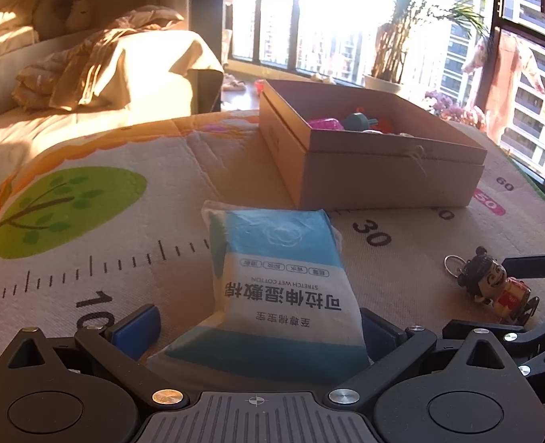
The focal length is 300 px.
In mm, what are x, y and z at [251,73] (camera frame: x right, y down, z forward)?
(-243, -1836, 3373)

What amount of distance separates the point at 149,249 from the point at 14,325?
0.11 metres

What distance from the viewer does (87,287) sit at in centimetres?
15.6

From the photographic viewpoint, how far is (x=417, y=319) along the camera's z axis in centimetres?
16.2

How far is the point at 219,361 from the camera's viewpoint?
0.341 ft

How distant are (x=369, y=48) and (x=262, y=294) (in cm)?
287.4

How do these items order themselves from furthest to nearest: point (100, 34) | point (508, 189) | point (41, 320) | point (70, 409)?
point (100, 34)
point (508, 189)
point (41, 320)
point (70, 409)

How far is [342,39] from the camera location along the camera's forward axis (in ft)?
8.08

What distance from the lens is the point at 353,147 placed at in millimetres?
212

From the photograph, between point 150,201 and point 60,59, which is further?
point 60,59

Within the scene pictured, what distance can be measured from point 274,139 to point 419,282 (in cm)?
19.5

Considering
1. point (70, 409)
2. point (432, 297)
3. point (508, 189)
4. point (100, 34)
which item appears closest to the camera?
point (70, 409)

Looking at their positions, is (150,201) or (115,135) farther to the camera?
(115,135)

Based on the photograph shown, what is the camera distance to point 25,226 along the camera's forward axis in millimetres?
194

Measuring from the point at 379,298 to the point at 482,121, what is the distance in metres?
1.91

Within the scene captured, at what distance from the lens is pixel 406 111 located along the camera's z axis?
36.4cm

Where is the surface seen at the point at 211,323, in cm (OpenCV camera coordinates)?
(-2.3, 3.9, 10.7)

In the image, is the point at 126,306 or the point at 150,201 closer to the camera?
the point at 126,306

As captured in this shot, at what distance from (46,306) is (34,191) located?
0.17 m

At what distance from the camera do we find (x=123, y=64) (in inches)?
26.37

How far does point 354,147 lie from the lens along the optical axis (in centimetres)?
21.2

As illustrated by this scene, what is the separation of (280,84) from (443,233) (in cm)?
25.7

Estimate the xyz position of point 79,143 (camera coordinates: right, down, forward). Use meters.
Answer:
(-0.257, -0.110, 0.332)
